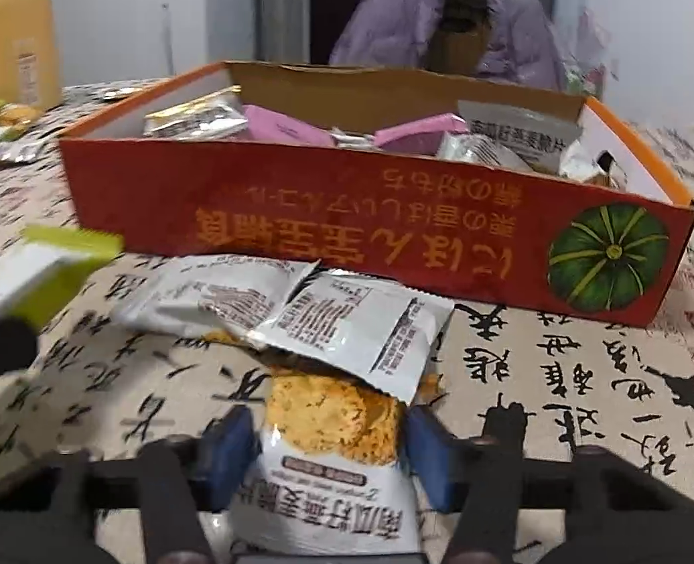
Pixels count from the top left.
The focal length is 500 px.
Q: Of the spot at column 620, row 516 and the white oat-crisp packet seen at column 329, row 494, which lies nearer to the camera? Reply in plain English.
A: It looks like the spot at column 620, row 516 is nearer.
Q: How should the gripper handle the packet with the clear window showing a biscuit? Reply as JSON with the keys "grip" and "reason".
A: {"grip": "Close gently on the sides and lift slowly", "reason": "The biscuit inside could crumble if squeezed hard"}
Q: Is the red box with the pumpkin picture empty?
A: No, there are several wrapped packets inside it.
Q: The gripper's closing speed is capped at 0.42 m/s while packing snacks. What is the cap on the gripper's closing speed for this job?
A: The closing speed is capped at 0.42 m/s.
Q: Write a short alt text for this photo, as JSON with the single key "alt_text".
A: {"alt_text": "A dark gripper with blue pads around a snack packet on a cloth printed with Chinese characters, in front of a red box of wrapped snacks"}
